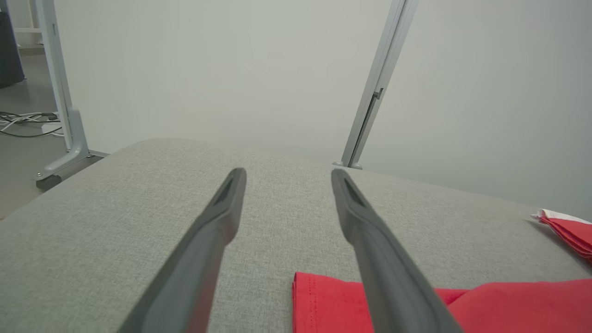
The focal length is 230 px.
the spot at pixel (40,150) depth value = 98.2 cm.
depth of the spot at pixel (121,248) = 22.2 cm.
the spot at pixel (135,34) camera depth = 68.6 cm.
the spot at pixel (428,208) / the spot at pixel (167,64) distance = 81.9 cm.
